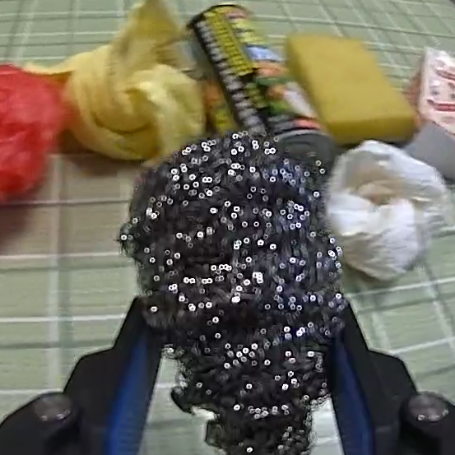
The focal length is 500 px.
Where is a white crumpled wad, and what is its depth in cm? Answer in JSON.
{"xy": [384, 217], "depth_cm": 22.7}
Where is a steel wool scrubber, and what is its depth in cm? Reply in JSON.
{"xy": [240, 266], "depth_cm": 9.6}
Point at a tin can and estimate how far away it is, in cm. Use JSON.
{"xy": [244, 77], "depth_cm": 25.6}
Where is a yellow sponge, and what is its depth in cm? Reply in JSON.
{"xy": [347, 90], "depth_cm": 30.7}
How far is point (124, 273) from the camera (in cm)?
21.9
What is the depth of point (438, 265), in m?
0.252
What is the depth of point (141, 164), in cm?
26.7
